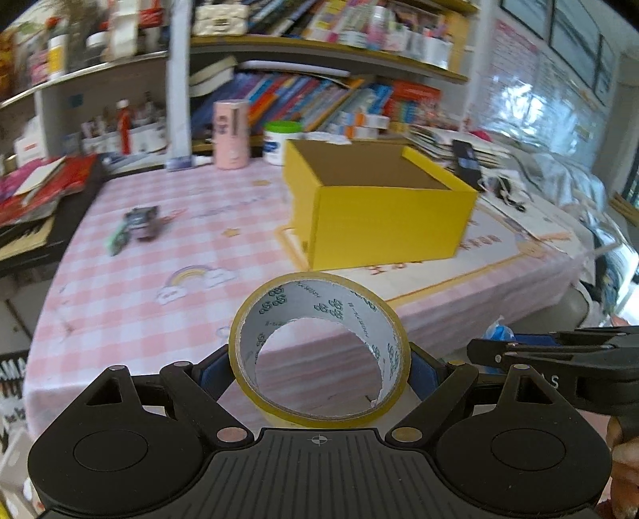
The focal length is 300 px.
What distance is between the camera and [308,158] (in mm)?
487

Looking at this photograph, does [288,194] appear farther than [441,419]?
Yes

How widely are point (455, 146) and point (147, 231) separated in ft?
2.499

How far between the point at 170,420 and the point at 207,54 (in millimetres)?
859

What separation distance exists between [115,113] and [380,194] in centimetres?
91.0

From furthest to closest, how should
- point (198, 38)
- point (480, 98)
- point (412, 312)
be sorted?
point (480, 98), point (198, 38), point (412, 312)

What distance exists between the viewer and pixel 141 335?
0.272 meters

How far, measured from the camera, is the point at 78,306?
28.3 centimetres

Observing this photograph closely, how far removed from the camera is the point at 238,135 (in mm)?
602

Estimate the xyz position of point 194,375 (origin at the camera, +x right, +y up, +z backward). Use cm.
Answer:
(-4.5, -3.5, -9.5)

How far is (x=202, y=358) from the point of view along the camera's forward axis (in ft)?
0.869

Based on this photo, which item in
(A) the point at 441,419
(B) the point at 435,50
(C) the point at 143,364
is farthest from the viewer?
(B) the point at 435,50

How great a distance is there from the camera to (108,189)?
544 mm

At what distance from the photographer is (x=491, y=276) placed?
42.3cm

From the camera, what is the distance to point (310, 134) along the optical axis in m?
0.743

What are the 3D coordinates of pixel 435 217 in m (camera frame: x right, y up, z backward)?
(0.155, 0.078, -0.378)

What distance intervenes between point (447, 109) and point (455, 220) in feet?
2.700

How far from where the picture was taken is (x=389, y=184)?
56.4 cm

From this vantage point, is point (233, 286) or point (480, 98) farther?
point (480, 98)

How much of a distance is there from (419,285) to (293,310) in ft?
0.900

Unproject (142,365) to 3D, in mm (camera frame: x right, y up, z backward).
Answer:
(-174, -88, -245)

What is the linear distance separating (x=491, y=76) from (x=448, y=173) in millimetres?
1311
